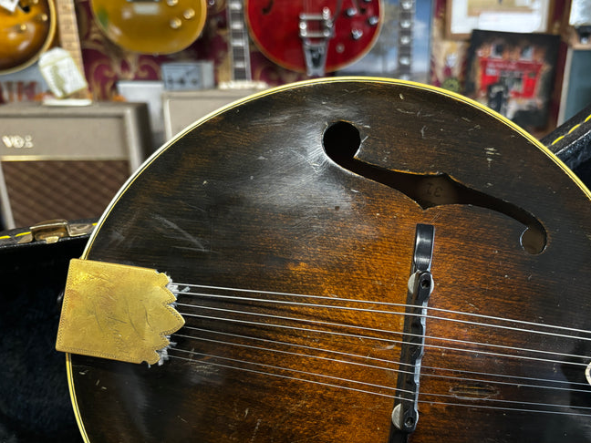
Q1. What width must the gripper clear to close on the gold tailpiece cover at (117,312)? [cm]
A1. ~4.1 centimeters

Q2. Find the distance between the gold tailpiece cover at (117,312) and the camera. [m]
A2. ~0.279 meters

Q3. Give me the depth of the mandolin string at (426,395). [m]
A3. ~0.298 meters

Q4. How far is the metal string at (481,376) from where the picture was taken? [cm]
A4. ~30.0 centimeters

